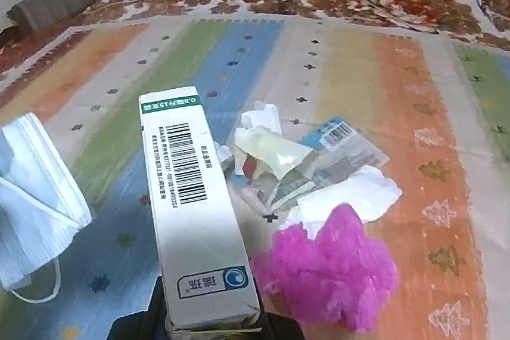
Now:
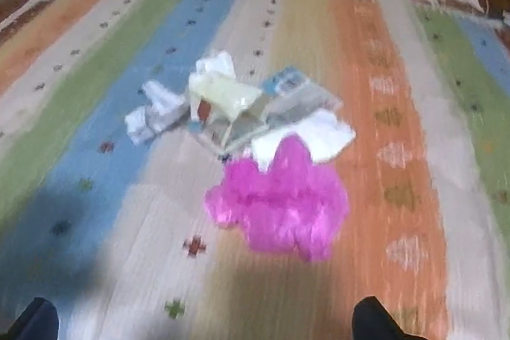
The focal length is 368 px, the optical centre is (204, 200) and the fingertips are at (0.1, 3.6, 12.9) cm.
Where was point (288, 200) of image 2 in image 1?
[338, 275]
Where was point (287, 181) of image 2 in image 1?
[337, 256]
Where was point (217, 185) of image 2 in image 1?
[265, 252]
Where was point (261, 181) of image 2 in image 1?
[312, 254]
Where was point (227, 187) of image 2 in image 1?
[275, 256]
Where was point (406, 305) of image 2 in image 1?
out of view
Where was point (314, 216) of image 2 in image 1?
[362, 290]
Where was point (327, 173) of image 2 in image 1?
[378, 248]
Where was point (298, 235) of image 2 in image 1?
[346, 308]
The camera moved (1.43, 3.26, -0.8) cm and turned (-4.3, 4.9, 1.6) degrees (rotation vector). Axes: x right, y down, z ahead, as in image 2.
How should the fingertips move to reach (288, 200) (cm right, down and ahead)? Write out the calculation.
In image 1: (338, 275)
Lens distortion: too large to triangulate
Depth by eye ≈ 27.6 cm
Right of the camera ≈ 6.5 cm
Down from the camera ≈ 0.0 cm
From the fingertips = (right, down, depth) - fingertips = (6.5, 0.0, 27.6) - (0.1, 3.6, 12.9) = (6.4, -3.6, 14.7) cm
Between the fingers? no
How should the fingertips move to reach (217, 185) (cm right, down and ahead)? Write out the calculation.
In image 1: (265, 252)
Lens distortion: small
Corrected for the turn = (265, 252) rotated by (4.3, -4.9, -1.6) degrees = (234, 222)
Shift in y = 222 - 185 = 37 px
Pixels from centre = 222 - 200 = 22 px
Depth = (focal length · move down - pixels from centre · move ahead) / shift = (368 · 3.26 - 22 · (-0.8)) / 37 = (1199.68 - (-17.6)) / 37 = 1217.28 / 37 = 32.9 cm
Right of the camera = (x - centre x) · depth / focal length = (217 - 204) · 32.9 / 368 = 1.2 cm
Down from the camera = (y - centre y) · depth / focal length = (185 - 200) · 32.9 / 368 = -1.3 cm
From the fingertips = (right, down, depth) - fingertips = (1.2, -1.3, 32.9) - (0.1, 3.6, 12.9) = (1.1, -4.9, 20.0) cm
Between the fingers? no
